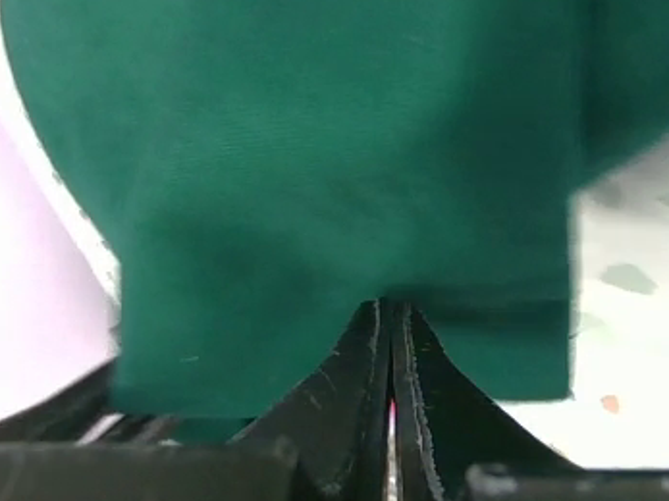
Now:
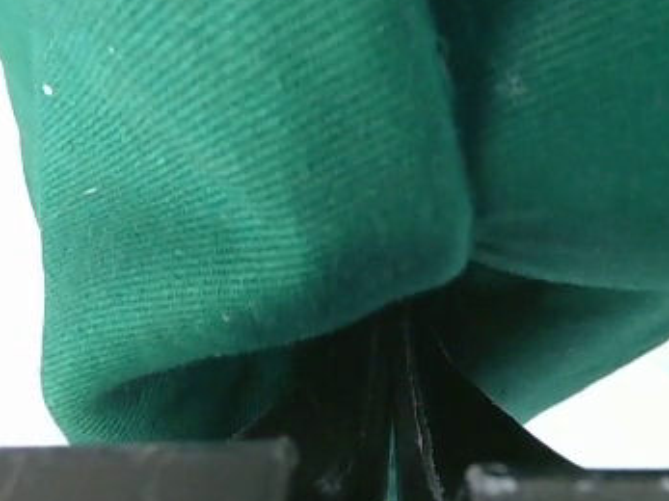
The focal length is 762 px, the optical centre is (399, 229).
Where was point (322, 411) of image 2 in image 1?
on the gripper
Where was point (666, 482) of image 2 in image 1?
on the gripper
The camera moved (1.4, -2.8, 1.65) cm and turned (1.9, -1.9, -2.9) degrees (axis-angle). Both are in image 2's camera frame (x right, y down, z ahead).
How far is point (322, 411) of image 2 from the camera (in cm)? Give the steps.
In image 1: it moves with the camera, so can't triangulate
Estimated depth: about 9.1 cm
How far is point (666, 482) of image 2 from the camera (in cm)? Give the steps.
In image 1: it moves with the camera, so can't triangulate
Estimated depth: about 3.3 cm
